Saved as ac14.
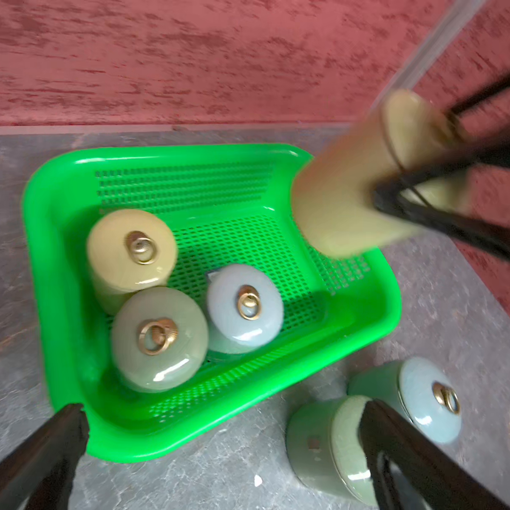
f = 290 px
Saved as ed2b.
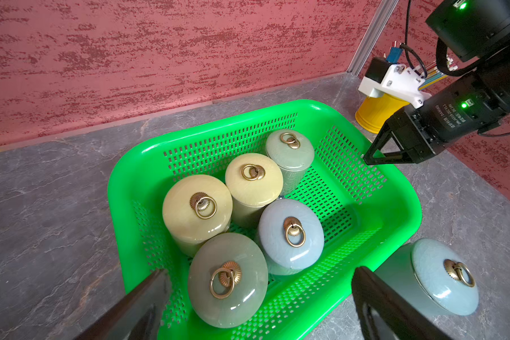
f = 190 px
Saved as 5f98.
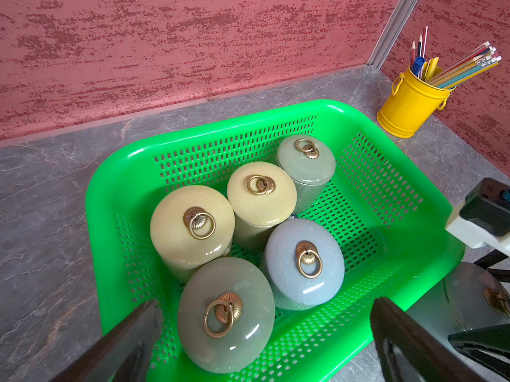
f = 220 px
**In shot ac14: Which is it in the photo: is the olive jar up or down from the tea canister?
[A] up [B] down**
[B] down

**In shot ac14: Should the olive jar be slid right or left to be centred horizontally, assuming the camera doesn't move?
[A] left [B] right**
[B] right

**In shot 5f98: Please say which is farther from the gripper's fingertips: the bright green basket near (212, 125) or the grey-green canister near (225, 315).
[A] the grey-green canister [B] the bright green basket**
[B] the bright green basket

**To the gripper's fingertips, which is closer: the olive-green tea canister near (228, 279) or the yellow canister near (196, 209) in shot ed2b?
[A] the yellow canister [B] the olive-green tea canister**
[B] the olive-green tea canister

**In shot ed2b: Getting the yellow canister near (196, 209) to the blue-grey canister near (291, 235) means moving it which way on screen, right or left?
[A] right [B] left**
[A] right

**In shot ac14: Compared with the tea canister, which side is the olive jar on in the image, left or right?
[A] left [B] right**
[A] left

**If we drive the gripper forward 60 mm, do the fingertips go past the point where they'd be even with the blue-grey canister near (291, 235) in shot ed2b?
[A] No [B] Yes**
[A] No

